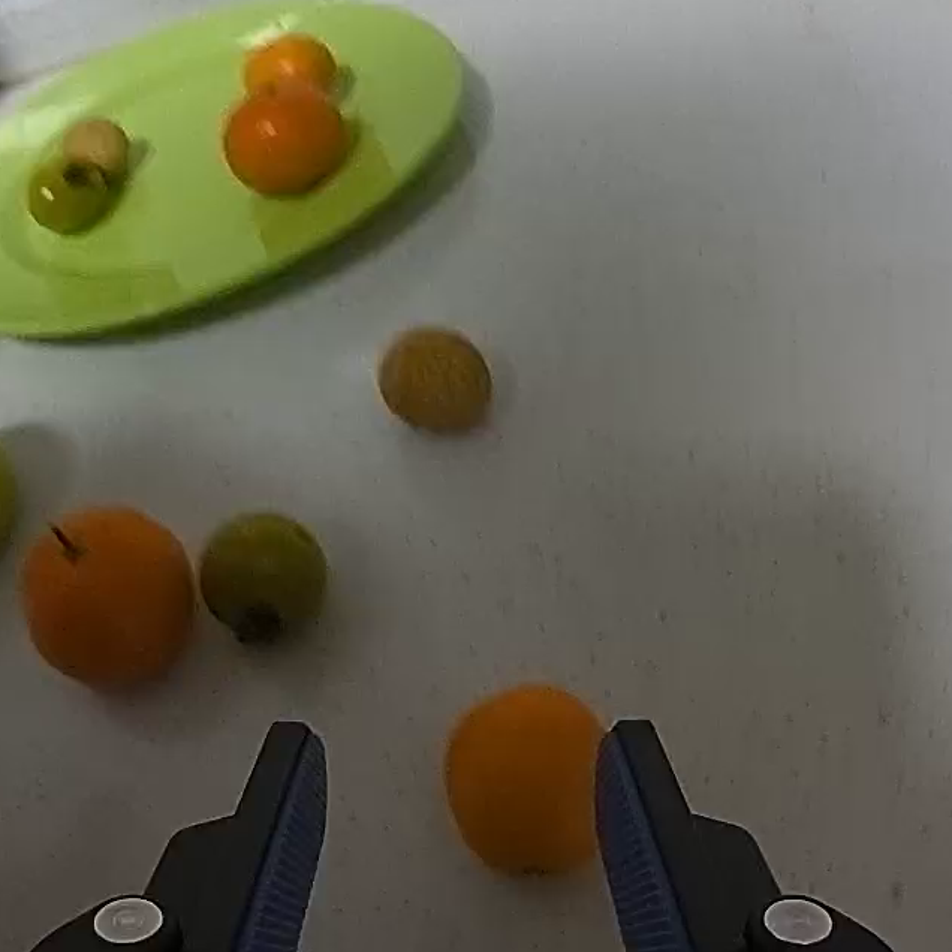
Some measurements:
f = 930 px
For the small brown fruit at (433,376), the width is 2.9 centimetres.
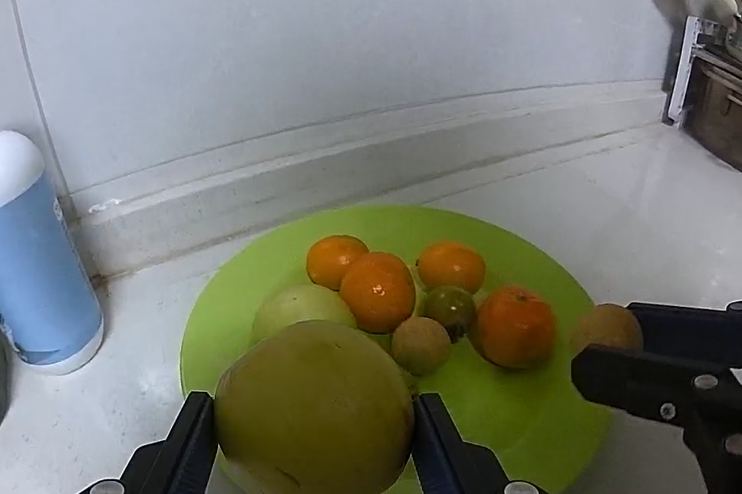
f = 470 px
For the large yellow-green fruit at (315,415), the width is 4.3 centimetres.
